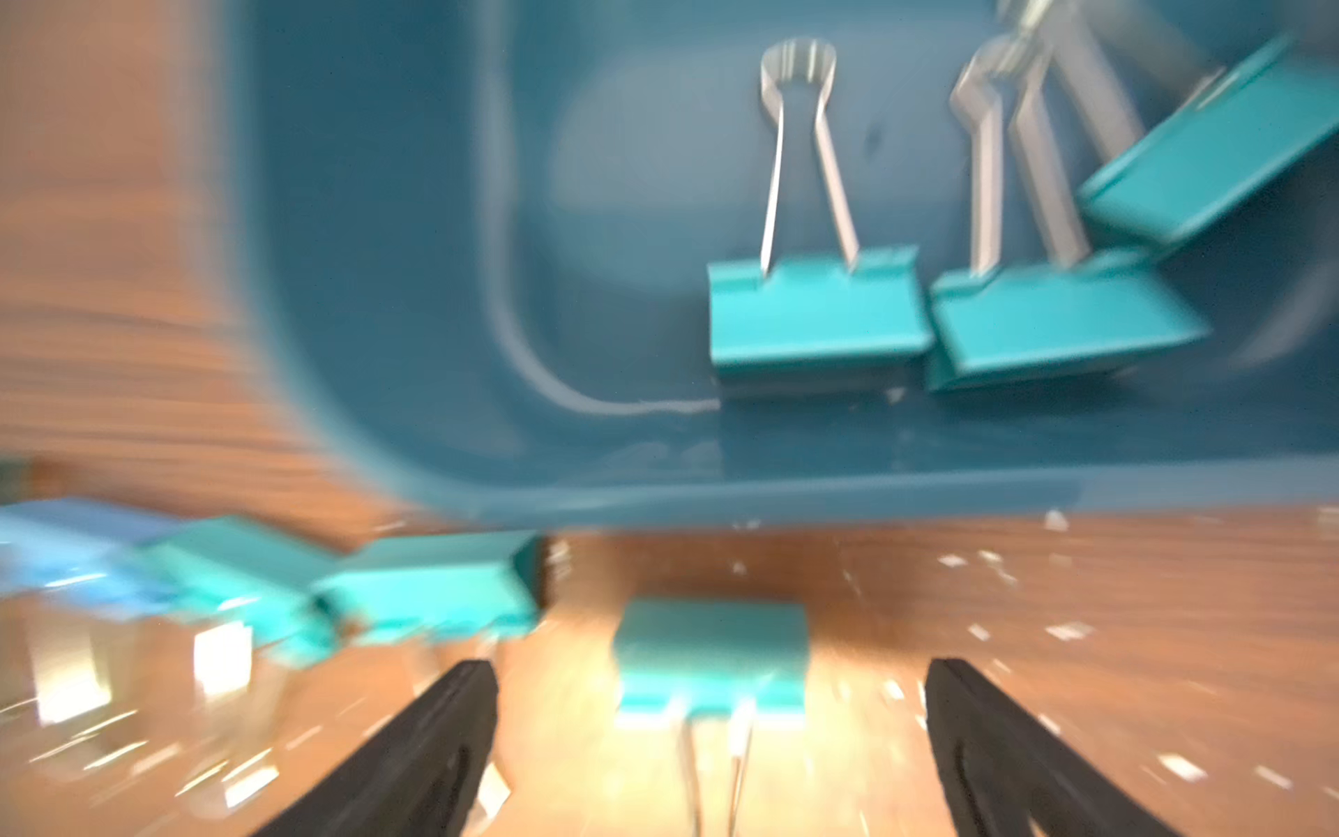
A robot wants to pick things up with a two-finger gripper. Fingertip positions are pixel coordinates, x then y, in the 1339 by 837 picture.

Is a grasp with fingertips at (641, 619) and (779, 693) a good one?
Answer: No

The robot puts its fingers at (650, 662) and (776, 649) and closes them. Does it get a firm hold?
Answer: No

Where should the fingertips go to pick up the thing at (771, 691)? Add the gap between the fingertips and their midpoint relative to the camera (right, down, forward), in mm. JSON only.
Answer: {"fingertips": [[705, 575], [713, 736]], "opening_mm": 44, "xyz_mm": [8, 64, 136]}

